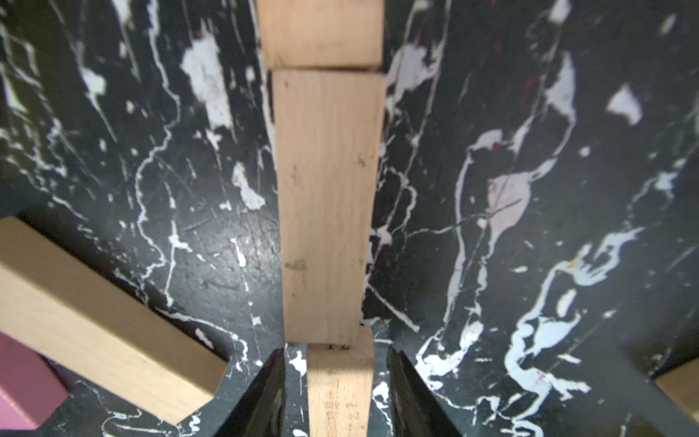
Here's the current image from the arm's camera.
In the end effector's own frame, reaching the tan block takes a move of 0.00 metres left, 0.00 metres down and 0.01 metres back.
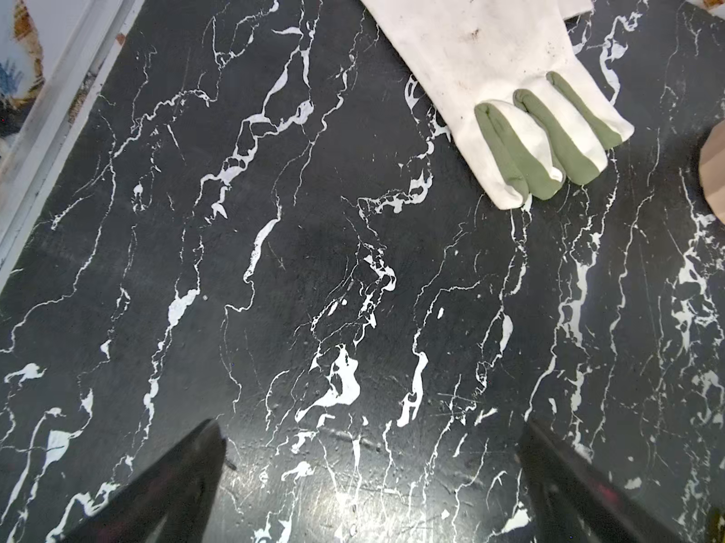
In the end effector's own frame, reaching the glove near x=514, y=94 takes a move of 0.11 metres right, 0.09 metres up and 0.22 metres forward.
